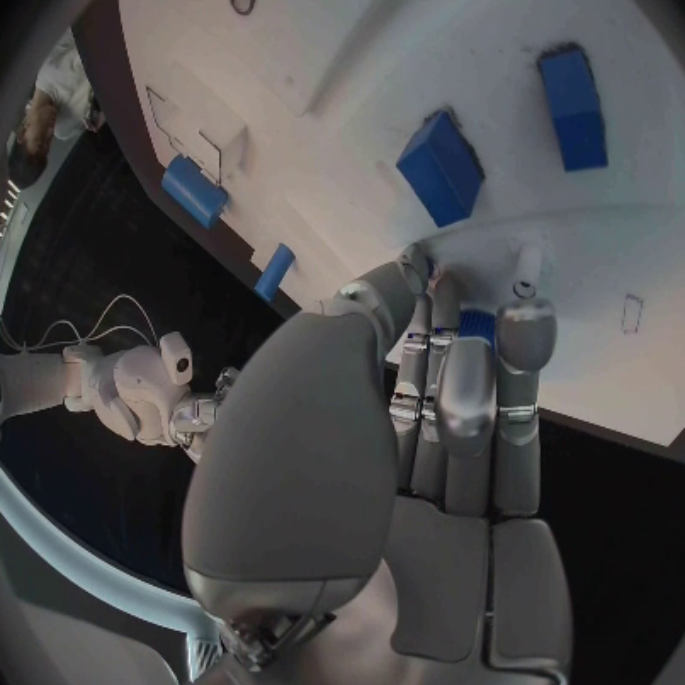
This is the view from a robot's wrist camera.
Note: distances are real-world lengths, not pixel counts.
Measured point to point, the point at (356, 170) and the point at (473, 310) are 86 mm apart.
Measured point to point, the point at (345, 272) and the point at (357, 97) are 112 mm apart.
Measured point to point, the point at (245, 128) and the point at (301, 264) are 97 mm apart.
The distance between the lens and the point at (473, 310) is 117 mm.
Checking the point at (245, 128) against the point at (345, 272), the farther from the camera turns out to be the point at (345, 272).
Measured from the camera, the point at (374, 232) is 111 mm away.
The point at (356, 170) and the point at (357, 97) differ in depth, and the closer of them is the point at (357, 97).
